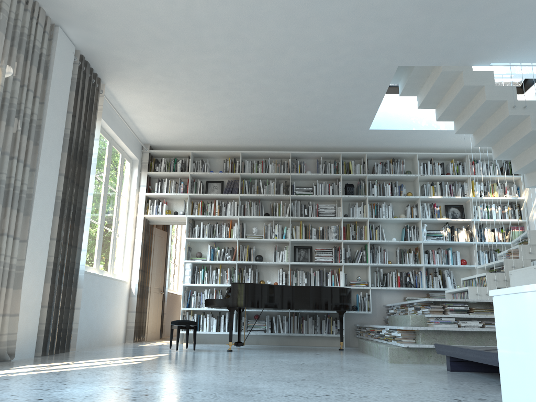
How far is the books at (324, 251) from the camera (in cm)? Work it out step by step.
Endpoints: (314, 250), (332, 250)
Real size ≈ 29.4 cm
Apparent size = 332 - 314 = 18 px
Focal length ≈ 460 px
Distance from the camera = focal length · real size / apparent size = 460 · 29.4 / 18 = 751.3 cm
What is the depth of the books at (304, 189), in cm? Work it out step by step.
Endpoints: (295, 189), (312, 189)
Real size ≈ 29.1 cm
Apparent size = 312 - 295 = 17 px
Distance from the camera = focal length · real size / apparent size = 460 · 29.1 / 17 = 787.4 cm
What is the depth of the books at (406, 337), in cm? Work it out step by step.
Endpoints: (396, 338), (415, 336)
Real size ≈ 20.1 cm
Apparent size = √((415 - 396)² + (338 - 336)²) = 19 px
Distance from the camera = focal length · real size / apparent size = 460 · 20.1 / 19 = 486.6 cm
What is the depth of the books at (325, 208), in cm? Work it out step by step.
Endpoints: (318, 208), (334, 208)
Real size ≈ 27.2 cm
Apparent size = 334 - 318 = 16 px
Distance from the camera = focal length · real size / apparent size = 460 · 27.2 / 16 = 782.0 cm
